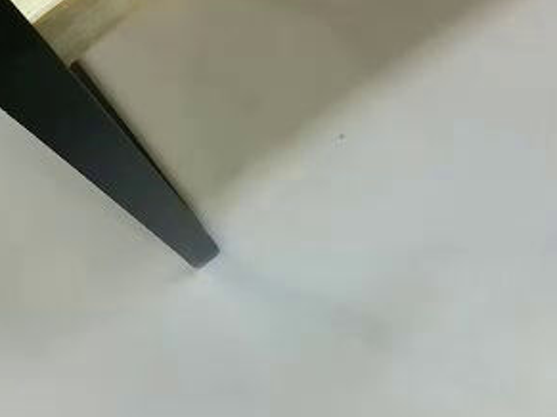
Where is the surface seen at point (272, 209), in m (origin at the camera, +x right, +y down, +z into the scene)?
(-0.002, 0.000, 0.244)

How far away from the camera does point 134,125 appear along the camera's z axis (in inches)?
10.02

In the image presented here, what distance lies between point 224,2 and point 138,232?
3.84 inches

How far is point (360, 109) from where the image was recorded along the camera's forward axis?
25.2 centimetres

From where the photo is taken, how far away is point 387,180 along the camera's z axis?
0.805 feet

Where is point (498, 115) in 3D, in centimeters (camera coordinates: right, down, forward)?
(8.2, -3.6, 25.0)

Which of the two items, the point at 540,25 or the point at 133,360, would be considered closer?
the point at 133,360

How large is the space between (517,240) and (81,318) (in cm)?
15.9

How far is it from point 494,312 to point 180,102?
137 mm

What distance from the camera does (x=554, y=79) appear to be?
254mm

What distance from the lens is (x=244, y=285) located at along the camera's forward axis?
0.238m

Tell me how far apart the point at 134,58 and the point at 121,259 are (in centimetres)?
7.9

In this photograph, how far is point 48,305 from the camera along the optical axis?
23.8 centimetres

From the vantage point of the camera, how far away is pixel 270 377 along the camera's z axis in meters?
0.230

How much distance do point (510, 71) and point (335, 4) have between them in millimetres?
71

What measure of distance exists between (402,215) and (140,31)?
0.404ft

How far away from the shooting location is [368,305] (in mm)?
235

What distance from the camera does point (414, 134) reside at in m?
0.249

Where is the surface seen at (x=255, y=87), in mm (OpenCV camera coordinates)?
(-8, -46, 256)
